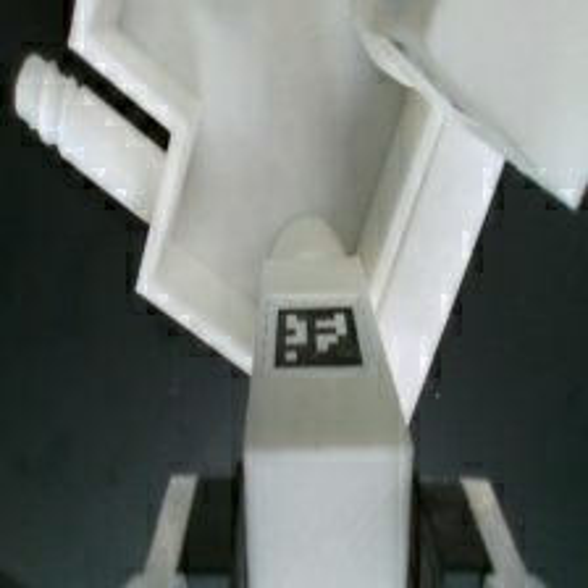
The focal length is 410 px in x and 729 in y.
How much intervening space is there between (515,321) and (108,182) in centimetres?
16.0

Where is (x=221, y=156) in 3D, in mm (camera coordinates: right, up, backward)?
(-28, 27, -152)

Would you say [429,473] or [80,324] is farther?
[429,473]

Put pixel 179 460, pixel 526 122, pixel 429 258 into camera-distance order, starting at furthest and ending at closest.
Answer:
1. pixel 179 460
2. pixel 429 258
3. pixel 526 122

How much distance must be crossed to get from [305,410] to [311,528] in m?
0.012

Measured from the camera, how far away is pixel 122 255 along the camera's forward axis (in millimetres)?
159

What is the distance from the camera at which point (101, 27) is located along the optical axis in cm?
12.5

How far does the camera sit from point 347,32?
5.73 inches

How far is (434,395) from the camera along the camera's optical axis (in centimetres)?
17.8

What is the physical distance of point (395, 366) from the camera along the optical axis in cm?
14.2

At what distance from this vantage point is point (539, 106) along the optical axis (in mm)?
65

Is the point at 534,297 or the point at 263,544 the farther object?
the point at 534,297

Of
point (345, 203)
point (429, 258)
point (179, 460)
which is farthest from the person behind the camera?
point (179, 460)

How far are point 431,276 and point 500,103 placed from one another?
0.074m

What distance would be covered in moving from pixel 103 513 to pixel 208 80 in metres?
0.115

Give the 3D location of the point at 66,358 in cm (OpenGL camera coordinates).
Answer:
(-9.2, -1.5, -16.6)

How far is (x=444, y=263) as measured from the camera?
136 mm

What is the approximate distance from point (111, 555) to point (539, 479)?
19.4 centimetres

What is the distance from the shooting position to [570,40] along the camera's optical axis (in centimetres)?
6.3

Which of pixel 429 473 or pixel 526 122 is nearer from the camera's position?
pixel 526 122

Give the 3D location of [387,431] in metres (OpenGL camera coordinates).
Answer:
(0.016, -0.014, -0.073)

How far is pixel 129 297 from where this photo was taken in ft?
0.533

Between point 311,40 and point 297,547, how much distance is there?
10.4 centimetres
